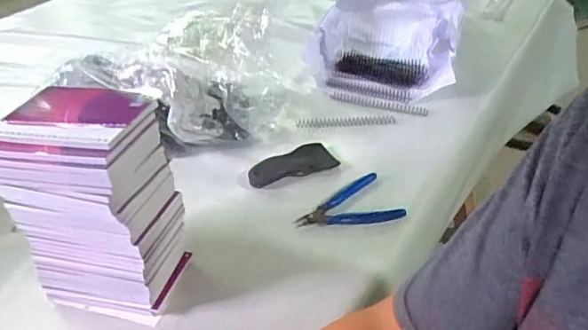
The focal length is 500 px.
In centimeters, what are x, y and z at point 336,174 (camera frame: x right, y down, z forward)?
(5.5, 1.2, 65.6)

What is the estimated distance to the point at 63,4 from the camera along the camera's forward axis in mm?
1272

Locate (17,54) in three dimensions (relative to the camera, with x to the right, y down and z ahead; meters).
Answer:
(-0.567, -0.227, 1.028)

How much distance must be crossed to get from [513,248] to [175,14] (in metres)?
1.048

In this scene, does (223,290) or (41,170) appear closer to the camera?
(41,170)

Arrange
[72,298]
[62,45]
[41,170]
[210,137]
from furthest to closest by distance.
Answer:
[62,45], [210,137], [72,298], [41,170]

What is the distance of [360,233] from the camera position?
565 millimetres

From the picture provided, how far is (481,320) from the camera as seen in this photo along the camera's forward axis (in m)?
0.302

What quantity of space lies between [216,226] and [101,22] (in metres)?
0.792

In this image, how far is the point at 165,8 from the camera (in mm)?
1210

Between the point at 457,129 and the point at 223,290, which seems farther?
the point at 457,129

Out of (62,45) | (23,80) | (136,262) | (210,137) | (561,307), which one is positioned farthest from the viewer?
(62,45)

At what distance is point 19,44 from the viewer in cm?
105.6

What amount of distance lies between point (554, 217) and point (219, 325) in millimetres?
333

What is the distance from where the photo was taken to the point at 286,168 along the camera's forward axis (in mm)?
652

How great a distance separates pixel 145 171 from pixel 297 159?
10.81 inches

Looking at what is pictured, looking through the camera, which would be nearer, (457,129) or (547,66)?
(457,129)

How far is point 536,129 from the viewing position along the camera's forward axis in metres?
1.297

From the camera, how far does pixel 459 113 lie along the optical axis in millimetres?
738

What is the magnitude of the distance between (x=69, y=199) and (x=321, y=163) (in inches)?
13.11

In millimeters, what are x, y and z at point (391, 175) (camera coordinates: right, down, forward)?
(124, 13, 641)

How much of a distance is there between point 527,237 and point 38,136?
37.8cm

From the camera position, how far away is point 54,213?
0.444 metres
